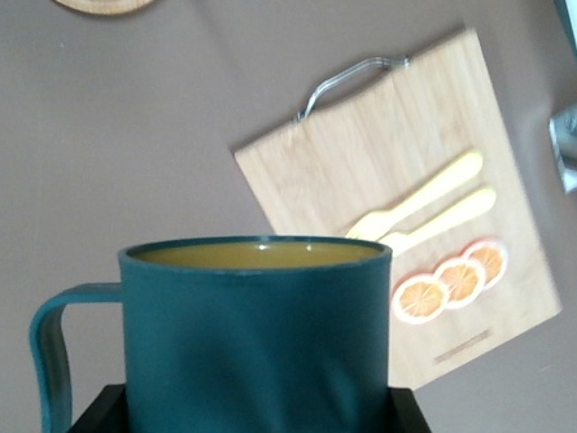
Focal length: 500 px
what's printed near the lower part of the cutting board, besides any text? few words three overlapping citrus slices
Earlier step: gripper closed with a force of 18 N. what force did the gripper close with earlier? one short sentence The gripper closed with a force of 18 N.
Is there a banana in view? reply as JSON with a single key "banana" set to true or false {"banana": false}
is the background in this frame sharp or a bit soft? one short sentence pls The background looks a bit soft.
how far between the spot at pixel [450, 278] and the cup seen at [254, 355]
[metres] 0.439
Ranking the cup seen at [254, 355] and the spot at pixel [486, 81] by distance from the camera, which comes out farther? spot at pixel [486, 81]
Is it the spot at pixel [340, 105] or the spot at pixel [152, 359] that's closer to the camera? spot at pixel [152, 359]
